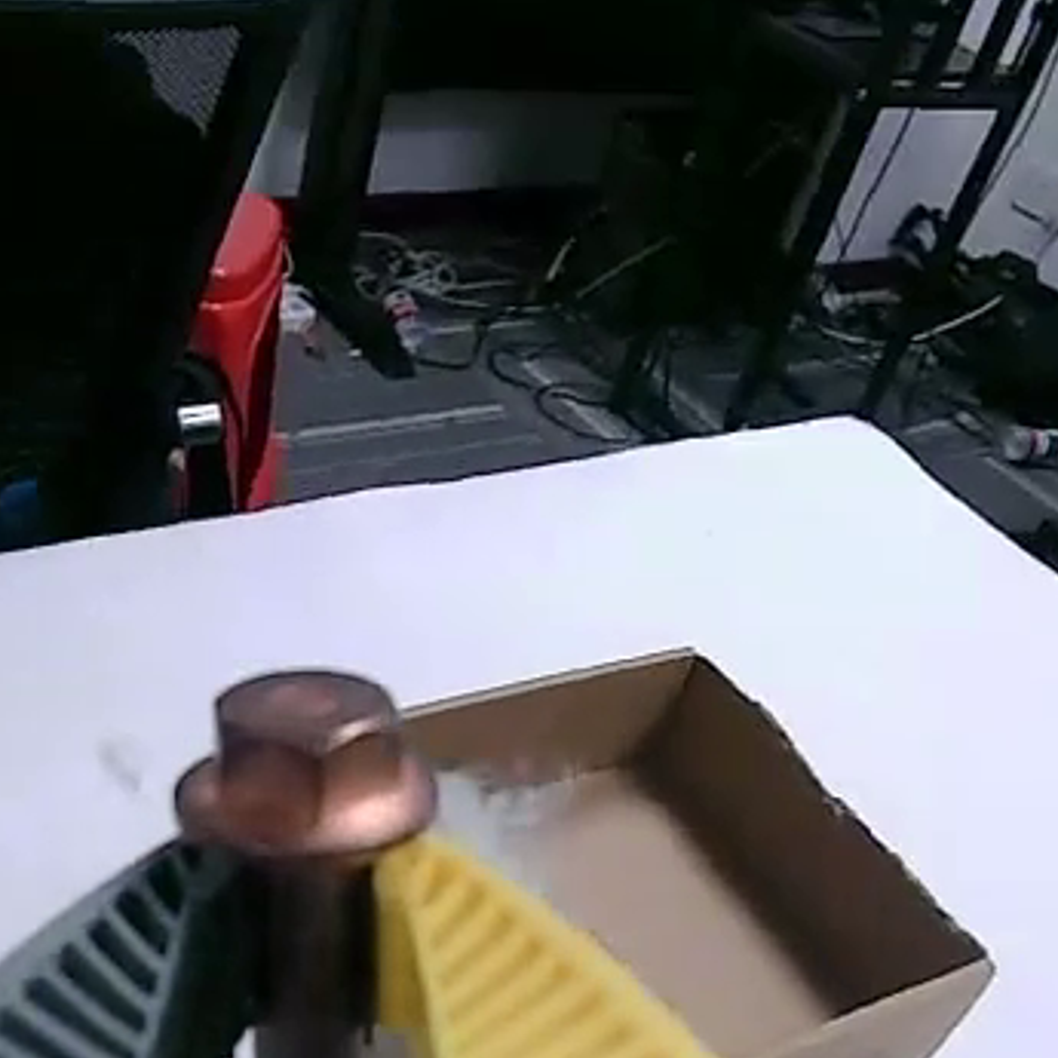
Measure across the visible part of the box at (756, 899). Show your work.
True size ≈ 16.5 cm
Opposite edges: (516, 687), (929, 1053)
Size in pixels = sqrt((929 - 516)^2 + (1053 - 687)^2) = 552 px
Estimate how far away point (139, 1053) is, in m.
0.10
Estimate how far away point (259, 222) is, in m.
1.51
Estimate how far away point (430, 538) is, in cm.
60.7
